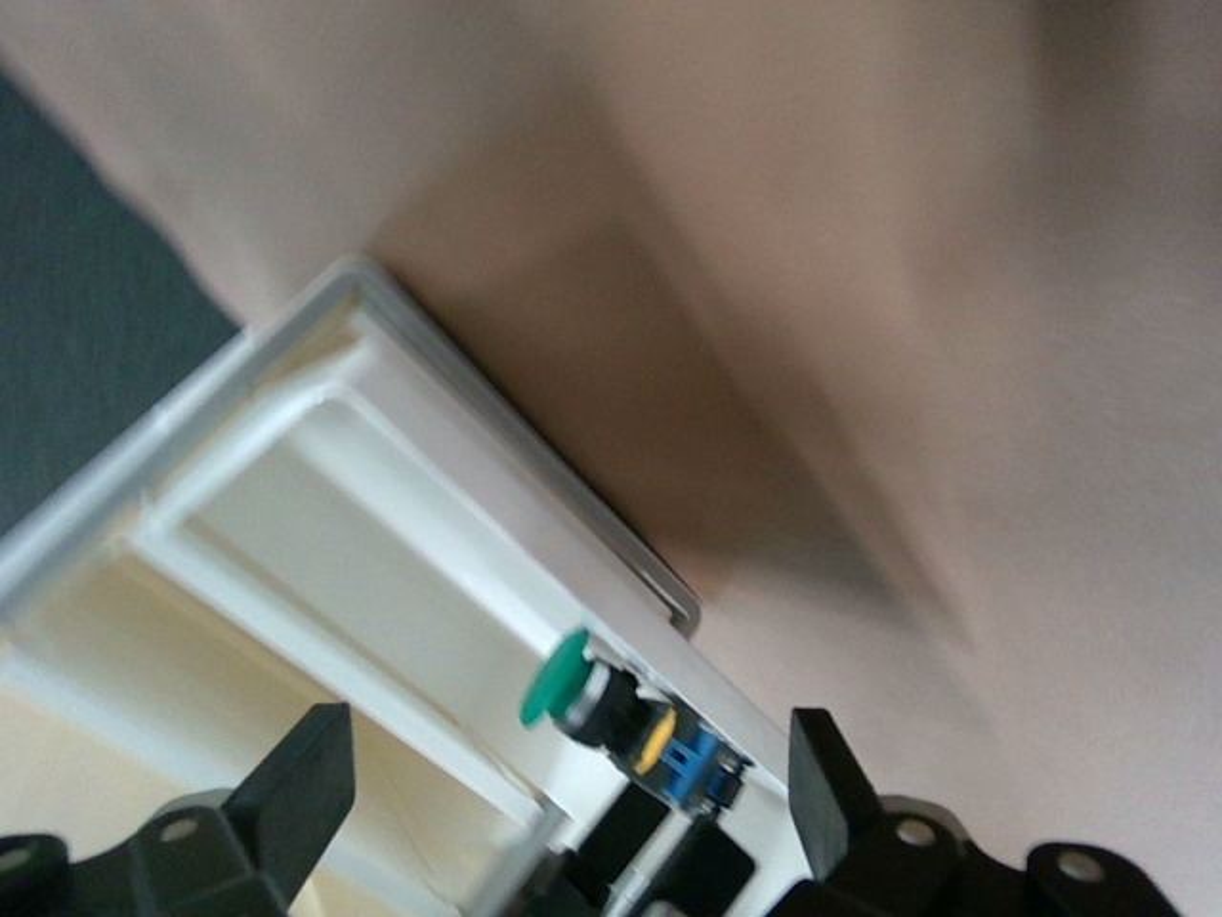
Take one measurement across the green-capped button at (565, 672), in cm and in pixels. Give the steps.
Physical span ≈ 3.4 cm
Edges: (531, 725), (587, 640)
Apparent span = √((587 - 531)² + (725 - 640)²) = 102 px
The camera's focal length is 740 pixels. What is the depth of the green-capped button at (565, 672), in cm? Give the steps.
Depth = focal length · physical span / apparent span = 740 · 3.4 / 102 = 24.7 cm
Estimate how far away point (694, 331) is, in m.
0.224
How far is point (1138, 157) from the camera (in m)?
0.109
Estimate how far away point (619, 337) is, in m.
0.256
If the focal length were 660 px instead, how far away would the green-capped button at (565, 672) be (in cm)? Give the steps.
Depth = focal length · physical span / apparent span = 660 · 3.4 / 102 = 22.0 cm
